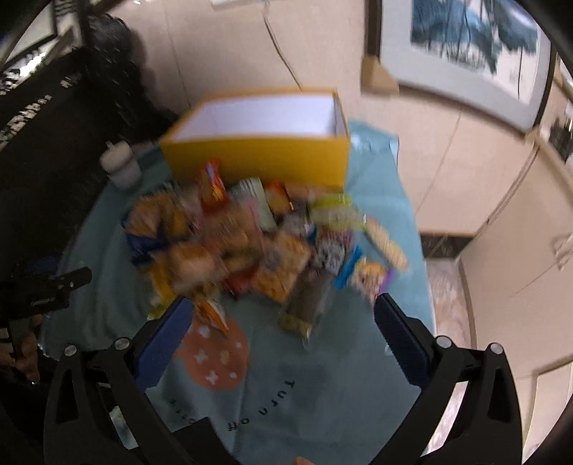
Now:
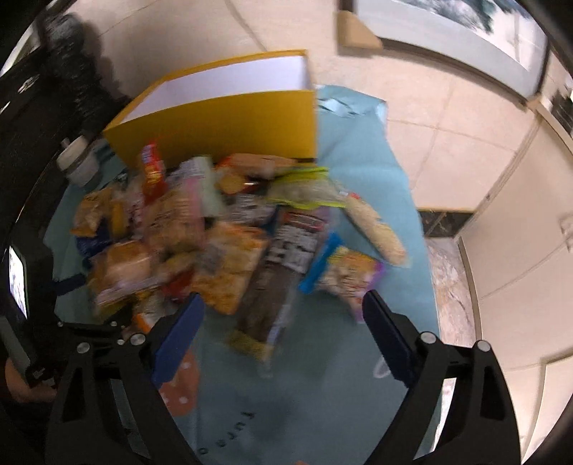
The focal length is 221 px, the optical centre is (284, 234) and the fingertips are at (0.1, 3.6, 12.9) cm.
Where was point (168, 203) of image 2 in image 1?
[232, 216]
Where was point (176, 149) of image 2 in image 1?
[229, 169]
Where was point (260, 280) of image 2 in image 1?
[305, 278]
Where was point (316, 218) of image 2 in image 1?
[345, 234]
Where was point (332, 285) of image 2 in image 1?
[356, 284]
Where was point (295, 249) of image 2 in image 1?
[331, 257]
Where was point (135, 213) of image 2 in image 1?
[194, 220]
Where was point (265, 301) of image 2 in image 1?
[309, 294]
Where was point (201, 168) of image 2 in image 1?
[254, 189]
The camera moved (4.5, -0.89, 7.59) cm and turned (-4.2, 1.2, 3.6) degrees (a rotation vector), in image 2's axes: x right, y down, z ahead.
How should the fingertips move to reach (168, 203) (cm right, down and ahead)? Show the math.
Same point in image 1: (232, 216)
Lens distortion: too large to triangulate
Depth ≈ 20.2 cm
Right of the camera ≈ -11.8 cm
Down from the camera ≈ -3.1 cm
Offset = (right, down, depth) - fingertips = (-11.8, -3.1, 20.2) - (0.1, 3.6, 12.9) = (-11.9, -6.7, 7.3) cm
Would closing now pinch that exact spot? no
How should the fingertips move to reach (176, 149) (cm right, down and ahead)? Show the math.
Same point in image 1: (229, 169)
Lens distortion: too large to triangulate
Depth ≈ 25.8 cm
Right of the camera ≈ -14.6 cm
Down from the camera ≈ -11.6 cm
Offset = (right, down, depth) - fingertips = (-14.6, -11.6, 25.8) - (0.1, 3.6, 12.9) = (-14.7, -15.2, 12.9) cm
Would closing now pinch that exact spot? no
